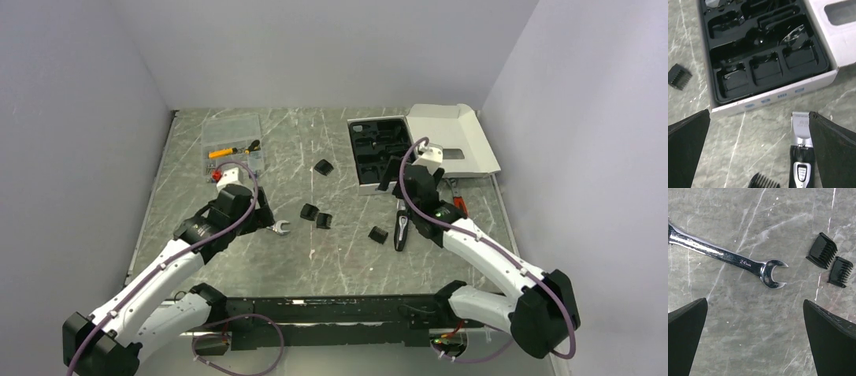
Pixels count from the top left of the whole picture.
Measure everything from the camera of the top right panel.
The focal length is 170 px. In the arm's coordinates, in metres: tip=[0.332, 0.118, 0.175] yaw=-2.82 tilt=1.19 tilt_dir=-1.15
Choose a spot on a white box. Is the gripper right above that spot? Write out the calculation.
White box: pixel (772, 95)
Going straight down, the gripper lands at: (784, 131)
Gap right in the image ~ -0.010 m
Gap up in the image ~ 0.052 m
Image right, in the arm's axes = (cos(yaw), sin(yaw)) = (cos(-2.82), sin(-2.82)) = (-0.949, -0.316)
Image up, in the arm's axes = (-sin(yaw), cos(yaw)) = (0.316, -0.949)
Move = gap right * image right + gap up * image up = -0.010 * (-0.949, -0.316) + 0.052 * (0.316, -0.949) = (0.026, -0.046) m
Target = tip + move = (0.332, 0.118) + (0.026, -0.046) = (0.358, 0.072) m
Length of the move = sqrt(0.026**2 + (-0.046)**2) = 0.053 m
Lined up (within 0.02 m)? 0.053 >= 0.02, so no
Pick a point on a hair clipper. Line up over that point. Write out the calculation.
Hair clipper: pixel (801, 156)
Going straight down, the gripper lands at: (784, 131)
Gap right in the image ~ 0.028 m
Gap up in the image ~ -0.041 m
Image right, in the arm's axes = (cos(yaw), sin(yaw)) = (cos(-2.82), sin(-2.82)) = (-0.949, -0.316)
Image up, in the arm's axes = (-sin(yaw), cos(yaw)) = (0.316, -0.949)
Move = gap right * image right + gap up * image up = 0.028 * (-0.949, -0.316) + (-0.041) * (0.316, -0.949) = (-0.040, 0.030) m
Target = tip + move = (0.332, 0.118) + (-0.040, 0.030) = (0.292, 0.148) m
Length of the move = sqrt((-0.040)**2 + 0.030**2) = 0.050 m
Lined up before moving (within 0.02 m)? 0.050 >= 0.02, so no
